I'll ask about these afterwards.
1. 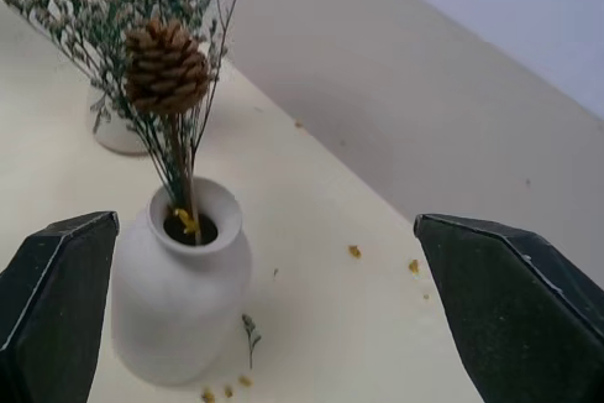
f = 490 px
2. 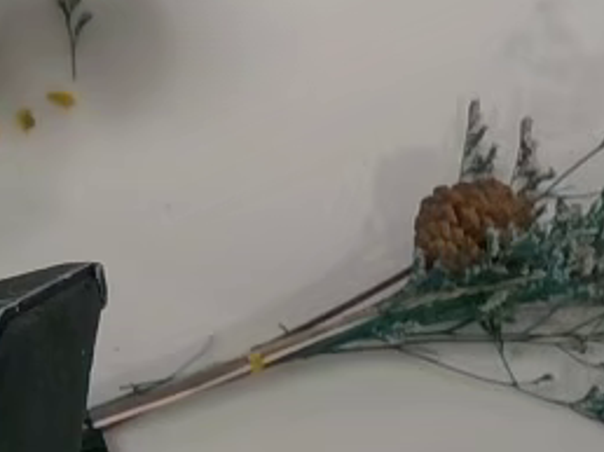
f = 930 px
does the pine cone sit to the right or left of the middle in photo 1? left
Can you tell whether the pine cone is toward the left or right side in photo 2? right
